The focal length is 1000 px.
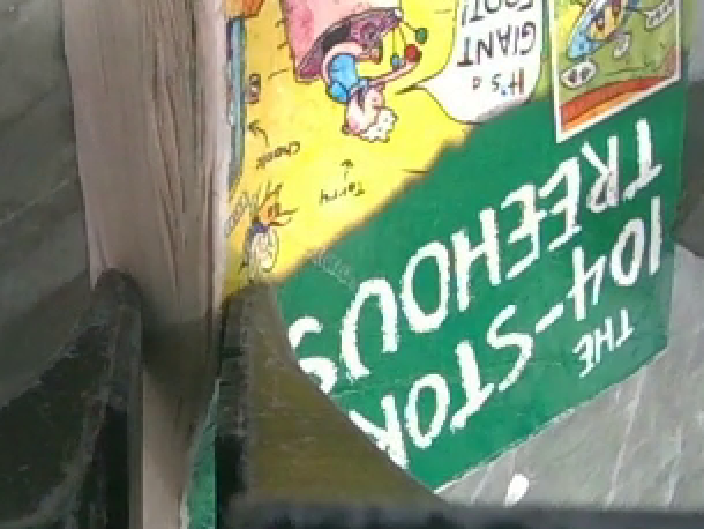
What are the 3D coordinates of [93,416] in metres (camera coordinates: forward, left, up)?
(0.091, 0.024, -0.014)

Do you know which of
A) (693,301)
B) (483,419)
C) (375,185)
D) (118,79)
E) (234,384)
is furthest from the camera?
(693,301)

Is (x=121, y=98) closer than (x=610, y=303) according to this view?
Yes

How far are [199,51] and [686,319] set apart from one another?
0.21 meters

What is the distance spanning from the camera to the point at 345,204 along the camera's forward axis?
0.499 ft

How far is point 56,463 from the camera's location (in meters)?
0.08

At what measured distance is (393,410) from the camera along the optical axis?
173mm

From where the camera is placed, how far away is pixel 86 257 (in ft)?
0.50

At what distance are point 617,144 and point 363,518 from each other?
0.17 metres

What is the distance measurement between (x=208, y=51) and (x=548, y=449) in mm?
174

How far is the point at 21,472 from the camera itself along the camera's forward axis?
7.7cm

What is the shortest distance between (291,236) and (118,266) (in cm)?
2.6

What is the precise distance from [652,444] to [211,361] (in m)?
0.22

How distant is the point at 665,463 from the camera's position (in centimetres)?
31.3

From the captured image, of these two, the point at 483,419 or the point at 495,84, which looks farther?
the point at 483,419

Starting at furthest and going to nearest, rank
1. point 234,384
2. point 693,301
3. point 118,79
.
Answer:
point 693,301, point 118,79, point 234,384

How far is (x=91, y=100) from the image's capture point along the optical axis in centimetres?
13.9

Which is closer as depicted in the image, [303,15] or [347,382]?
[303,15]

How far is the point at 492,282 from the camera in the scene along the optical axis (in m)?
0.18

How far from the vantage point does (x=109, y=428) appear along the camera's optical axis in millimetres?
91

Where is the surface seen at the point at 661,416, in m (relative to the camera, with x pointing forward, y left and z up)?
(0.303, -0.088, -0.043)

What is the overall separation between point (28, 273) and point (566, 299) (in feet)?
0.34

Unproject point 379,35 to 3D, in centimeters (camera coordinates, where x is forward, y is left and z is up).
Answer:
(14.6, -0.4, 3.4)
